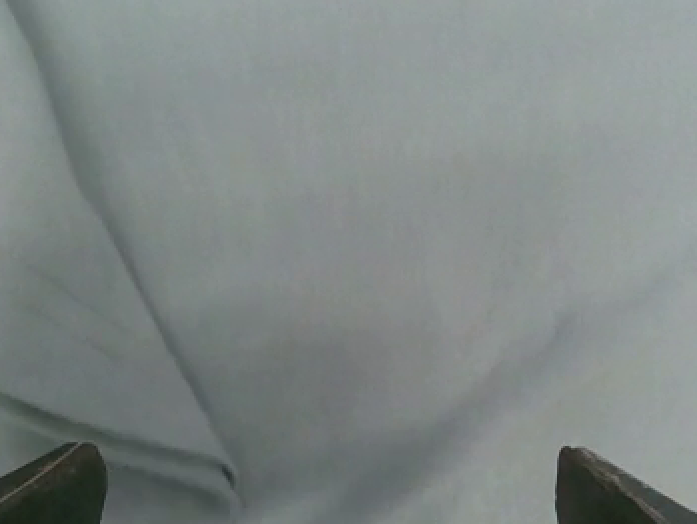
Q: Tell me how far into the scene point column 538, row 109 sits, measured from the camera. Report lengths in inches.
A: 8.1 in or so.
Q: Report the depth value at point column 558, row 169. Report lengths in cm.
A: Roughly 20.8 cm from the viewpoint.
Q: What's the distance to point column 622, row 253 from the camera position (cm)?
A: Roughly 21.4 cm from the viewpoint.
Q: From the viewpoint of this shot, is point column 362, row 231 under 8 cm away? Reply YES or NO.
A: NO
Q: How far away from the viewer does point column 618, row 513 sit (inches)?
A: It's 4.3 in away.
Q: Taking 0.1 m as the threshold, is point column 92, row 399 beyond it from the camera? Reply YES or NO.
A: YES
